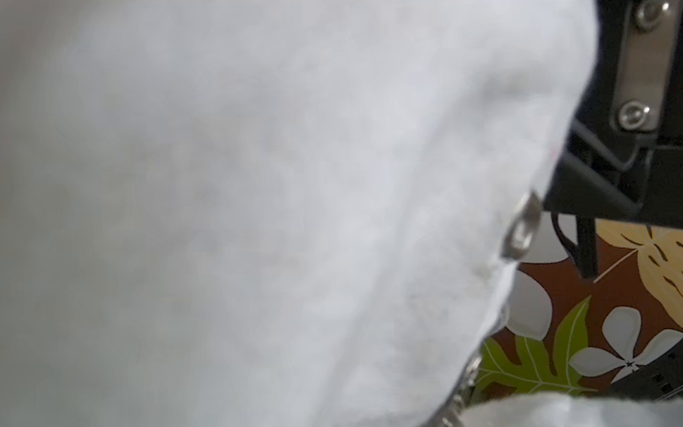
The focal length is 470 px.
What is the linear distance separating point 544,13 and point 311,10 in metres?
0.03

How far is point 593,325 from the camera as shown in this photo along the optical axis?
604mm

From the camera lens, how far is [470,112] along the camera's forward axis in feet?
0.21

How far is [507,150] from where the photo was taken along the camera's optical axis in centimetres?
7.0

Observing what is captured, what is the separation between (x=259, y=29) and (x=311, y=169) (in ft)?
0.04

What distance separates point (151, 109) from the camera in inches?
1.77

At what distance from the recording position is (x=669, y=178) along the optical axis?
0.387 feet

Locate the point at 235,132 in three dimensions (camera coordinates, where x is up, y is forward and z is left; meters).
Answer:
(0.006, 0.045, 0.009)

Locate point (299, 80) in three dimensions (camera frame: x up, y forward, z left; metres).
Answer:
(0.011, 0.047, 0.004)

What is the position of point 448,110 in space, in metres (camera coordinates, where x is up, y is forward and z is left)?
(0.012, 0.060, -0.014)

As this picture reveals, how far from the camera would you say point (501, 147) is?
7.0 centimetres

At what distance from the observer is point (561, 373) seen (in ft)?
2.08

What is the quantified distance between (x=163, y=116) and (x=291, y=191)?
0.040 feet

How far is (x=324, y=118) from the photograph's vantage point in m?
0.05

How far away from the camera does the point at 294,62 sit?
47 millimetres
